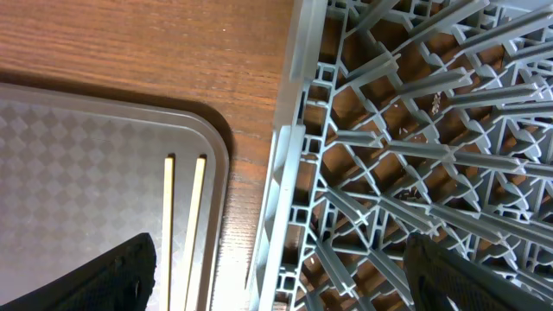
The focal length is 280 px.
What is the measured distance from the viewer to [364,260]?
0.886 feet

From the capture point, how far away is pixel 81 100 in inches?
9.92

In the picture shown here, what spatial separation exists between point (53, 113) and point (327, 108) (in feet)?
0.822

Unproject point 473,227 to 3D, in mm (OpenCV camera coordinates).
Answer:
(158, 58, 219)

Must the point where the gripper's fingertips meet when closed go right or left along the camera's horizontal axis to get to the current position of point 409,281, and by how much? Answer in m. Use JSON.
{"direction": "right", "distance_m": 0.045}

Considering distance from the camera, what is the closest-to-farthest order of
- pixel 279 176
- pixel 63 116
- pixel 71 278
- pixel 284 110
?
pixel 71 278
pixel 279 176
pixel 284 110
pixel 63 116

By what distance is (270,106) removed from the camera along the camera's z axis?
0.882 feet

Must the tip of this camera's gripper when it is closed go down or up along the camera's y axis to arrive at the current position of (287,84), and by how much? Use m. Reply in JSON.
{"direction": "up", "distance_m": 0.090}

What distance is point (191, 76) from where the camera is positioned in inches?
10.30

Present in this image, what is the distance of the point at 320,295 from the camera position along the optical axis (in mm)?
287

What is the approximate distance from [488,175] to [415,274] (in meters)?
0.249

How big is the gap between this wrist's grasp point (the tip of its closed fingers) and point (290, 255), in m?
0.195

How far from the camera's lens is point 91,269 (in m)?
0.067

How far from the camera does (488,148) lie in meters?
0.266

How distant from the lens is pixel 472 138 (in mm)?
261

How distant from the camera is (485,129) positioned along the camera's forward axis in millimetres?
265

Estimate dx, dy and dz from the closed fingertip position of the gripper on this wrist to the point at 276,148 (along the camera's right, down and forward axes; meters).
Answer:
(0.002, -0.039, 0.120)

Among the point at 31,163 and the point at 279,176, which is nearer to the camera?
the point at 279,176

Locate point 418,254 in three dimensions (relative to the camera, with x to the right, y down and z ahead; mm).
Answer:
(45, 31, 86)

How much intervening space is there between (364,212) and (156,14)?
246 mm

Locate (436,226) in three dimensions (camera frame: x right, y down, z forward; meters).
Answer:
(0.113, 0.050, 0.192)

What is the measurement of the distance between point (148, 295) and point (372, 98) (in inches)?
9.62

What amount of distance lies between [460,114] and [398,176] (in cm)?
8.3

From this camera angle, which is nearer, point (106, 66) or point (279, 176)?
point (279, 176)

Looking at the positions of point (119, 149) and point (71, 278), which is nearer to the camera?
point (71, 278)

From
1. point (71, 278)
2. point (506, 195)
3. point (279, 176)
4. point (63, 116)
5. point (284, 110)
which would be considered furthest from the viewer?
point (506, 195)

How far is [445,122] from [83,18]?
35.3cm
